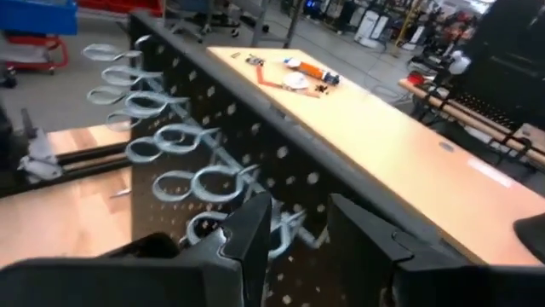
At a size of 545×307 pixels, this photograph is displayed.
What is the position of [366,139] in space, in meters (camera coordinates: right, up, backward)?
(0.378, 0.064, -1.114)

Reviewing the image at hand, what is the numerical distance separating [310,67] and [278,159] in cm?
142.5

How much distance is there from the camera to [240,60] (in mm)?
1380

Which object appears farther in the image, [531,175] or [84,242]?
[531,175]

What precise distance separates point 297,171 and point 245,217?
0.081 metres

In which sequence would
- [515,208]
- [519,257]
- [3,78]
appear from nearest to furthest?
[519,257], [515,208], [3,78]

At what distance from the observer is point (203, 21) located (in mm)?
3784

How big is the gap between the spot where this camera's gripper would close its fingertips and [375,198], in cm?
4.7

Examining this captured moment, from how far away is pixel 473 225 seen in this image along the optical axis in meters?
0.864

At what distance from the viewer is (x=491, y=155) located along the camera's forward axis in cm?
201.6

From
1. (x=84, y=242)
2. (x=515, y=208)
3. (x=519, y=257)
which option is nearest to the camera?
(x=84, y=242)

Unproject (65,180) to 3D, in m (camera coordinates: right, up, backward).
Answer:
(-0.447, -0.054, -0.584)

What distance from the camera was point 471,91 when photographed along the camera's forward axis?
1.890 m

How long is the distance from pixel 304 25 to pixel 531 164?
13.697 ft

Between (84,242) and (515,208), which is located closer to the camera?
(84,242)

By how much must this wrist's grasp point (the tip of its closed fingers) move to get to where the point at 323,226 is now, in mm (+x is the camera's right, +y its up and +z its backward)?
(16, -19, -38)

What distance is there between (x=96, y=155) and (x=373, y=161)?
85.5 cm

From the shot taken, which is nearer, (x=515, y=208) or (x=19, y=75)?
(x=515, y=208)

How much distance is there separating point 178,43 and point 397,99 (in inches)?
140.13

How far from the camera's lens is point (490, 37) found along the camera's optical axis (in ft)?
7.126

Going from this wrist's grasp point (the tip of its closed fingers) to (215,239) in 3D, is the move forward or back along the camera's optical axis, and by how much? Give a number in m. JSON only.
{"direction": "back", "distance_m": 0.043}

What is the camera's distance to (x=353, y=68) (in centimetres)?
383.3

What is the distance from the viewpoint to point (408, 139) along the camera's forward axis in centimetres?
122.9

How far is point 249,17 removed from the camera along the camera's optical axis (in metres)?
3.616

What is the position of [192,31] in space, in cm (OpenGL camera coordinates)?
(-106.7, 162.7, -358.9)

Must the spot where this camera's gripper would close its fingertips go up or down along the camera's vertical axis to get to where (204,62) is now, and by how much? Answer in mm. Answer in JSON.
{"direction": "up", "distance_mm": 88}

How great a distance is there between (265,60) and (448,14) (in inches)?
183.66
